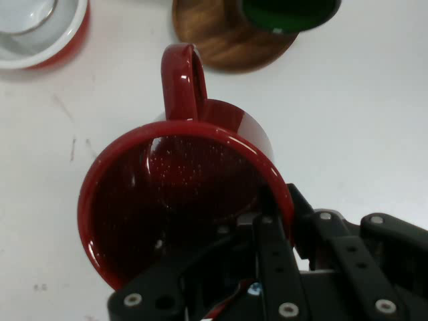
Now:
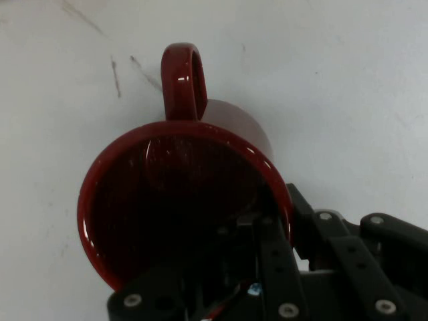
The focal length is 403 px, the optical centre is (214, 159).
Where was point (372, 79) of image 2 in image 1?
hidden
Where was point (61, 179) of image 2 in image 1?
[12, 204]
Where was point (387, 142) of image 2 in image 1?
hidden
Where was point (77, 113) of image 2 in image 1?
[39, 163]
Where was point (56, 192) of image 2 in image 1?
[5, 212]
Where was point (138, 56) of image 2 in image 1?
[91, 140]
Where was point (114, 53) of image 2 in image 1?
[77, 134]
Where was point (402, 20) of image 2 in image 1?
hidden
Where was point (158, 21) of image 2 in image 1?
[110, 123]
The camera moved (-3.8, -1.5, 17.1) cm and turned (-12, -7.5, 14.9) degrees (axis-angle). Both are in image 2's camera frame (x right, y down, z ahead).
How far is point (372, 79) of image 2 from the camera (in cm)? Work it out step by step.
Same point in image 1: hidden, so can't triangulate
Estimated depth ≈ 25.7 cm
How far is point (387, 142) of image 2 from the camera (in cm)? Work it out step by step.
Same point in image 1: hidden, so can't triangulate
Estimated depth ≈ 26.0 cm
